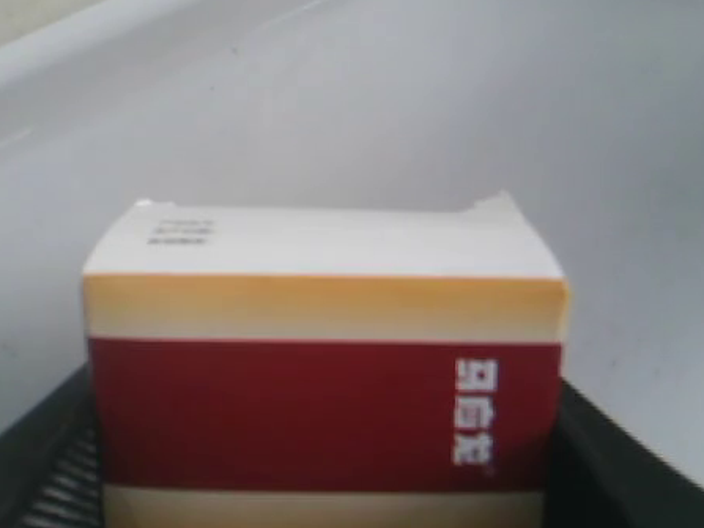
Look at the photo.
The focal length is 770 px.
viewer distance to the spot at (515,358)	3.6 inches
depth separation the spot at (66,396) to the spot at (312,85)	2.5 inches
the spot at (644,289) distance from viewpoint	7.3 inches
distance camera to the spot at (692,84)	7.1 inches
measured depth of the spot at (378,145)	6.6 inches
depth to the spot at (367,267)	3.6 inches
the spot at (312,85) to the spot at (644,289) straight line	3.6 inches
